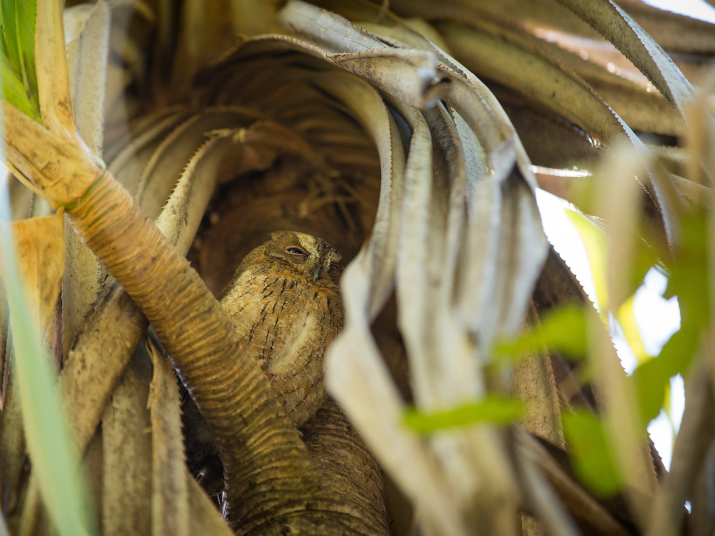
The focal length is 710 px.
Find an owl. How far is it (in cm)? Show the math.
Location: (277, 331)
Edges: (211, 493), (316, 238)
Size in pixels = sqrt((316 - 211)^2 + (493 - 238)^2) = 276 px
Actual size: about 19.0 cm
Distance = focal length * actual size / size in pixels = 710 * 19.0 / 276 = 48.9 cm
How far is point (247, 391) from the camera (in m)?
0.346
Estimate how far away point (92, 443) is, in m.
0.321
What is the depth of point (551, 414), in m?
0.363
